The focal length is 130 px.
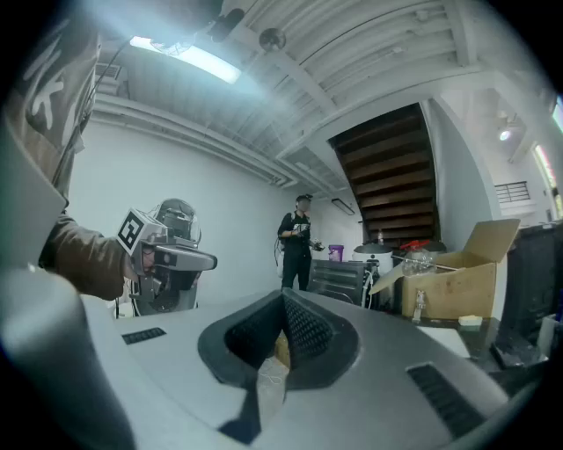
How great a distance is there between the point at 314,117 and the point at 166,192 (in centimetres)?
222.7

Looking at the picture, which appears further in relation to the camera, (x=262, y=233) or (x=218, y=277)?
(x=262, y=233)

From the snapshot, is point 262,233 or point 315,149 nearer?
point 315,149

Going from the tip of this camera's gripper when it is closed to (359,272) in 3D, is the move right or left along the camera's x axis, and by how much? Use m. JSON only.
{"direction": "right", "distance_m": 0.589}

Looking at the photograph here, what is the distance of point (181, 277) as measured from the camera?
212 mm

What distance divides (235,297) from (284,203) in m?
2.043

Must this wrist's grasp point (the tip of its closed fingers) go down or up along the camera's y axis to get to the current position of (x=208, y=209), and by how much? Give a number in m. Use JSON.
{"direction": "up", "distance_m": 0.269}

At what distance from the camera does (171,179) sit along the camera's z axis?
4.830 ft

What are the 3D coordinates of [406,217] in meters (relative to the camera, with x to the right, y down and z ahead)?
(2.201, -0.119, 1.860)

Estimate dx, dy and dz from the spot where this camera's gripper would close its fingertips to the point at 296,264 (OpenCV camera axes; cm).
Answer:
(18.3, 48.6, 164.0)

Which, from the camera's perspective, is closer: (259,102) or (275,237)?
(259,102)

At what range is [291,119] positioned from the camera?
155.9 centimetres

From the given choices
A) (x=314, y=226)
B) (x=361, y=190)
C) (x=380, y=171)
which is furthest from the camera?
(x=314, y=226)

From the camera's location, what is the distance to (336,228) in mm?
4149

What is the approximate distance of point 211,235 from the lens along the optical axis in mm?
1807

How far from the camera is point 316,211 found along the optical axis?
11.692 feet

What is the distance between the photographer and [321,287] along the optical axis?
43.50 inches

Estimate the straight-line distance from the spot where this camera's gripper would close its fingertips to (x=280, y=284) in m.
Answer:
2.701

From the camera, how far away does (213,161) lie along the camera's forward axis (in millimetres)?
1895

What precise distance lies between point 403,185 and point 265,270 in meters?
2.670

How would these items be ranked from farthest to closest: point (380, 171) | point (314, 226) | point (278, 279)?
point (314, 226)
point (278, 279)
point (380, 171)

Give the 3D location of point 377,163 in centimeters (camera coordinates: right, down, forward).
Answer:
(138.6, -88.4, 160.8)

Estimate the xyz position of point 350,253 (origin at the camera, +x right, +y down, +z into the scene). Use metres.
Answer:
(2.516, 1.096, 4.591)

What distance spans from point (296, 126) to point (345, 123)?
705 millimetres

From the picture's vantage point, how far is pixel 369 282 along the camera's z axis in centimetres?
86.1

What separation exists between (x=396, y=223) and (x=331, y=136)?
189.5 cm

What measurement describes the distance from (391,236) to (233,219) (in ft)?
9.621
